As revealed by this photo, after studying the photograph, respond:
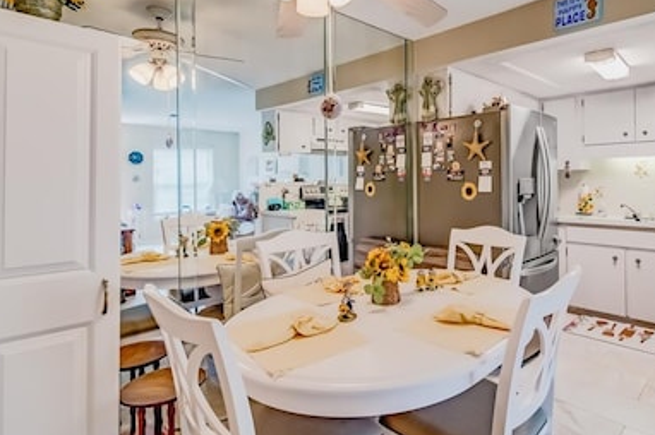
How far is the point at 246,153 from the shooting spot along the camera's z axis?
2502 mm

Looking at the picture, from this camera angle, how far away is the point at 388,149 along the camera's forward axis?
323cm

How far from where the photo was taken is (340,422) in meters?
1.37

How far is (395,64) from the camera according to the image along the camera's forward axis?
320cm

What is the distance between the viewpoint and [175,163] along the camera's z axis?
2205 mm

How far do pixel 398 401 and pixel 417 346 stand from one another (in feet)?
0.68

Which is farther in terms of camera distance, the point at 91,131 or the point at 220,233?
the point at 220,233

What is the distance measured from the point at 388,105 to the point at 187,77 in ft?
5.43

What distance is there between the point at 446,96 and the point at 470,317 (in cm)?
219

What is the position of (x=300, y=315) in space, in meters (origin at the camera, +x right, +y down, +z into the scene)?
(-0.07, 0.36, 1.56)

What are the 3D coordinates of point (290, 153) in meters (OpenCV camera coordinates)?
(-0.22, -0.46, 2.83)

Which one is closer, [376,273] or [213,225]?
[376,273]

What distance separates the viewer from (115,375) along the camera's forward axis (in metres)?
1.60

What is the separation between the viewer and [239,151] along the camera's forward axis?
246 cm

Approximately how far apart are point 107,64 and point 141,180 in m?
0.74

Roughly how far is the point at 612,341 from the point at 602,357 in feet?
1.12

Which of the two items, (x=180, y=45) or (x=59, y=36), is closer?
(x=59, y=36)

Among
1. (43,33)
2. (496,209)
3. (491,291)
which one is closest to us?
(43,33)

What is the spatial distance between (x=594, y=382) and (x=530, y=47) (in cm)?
223

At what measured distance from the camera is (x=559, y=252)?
3.60 meters

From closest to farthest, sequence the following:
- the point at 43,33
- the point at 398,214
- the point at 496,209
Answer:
the point at 43,33
the point at 496,209
the point at 398,214

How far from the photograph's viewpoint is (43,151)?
1.45 m

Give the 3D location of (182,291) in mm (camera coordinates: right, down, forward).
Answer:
(-706, 369, 2300)
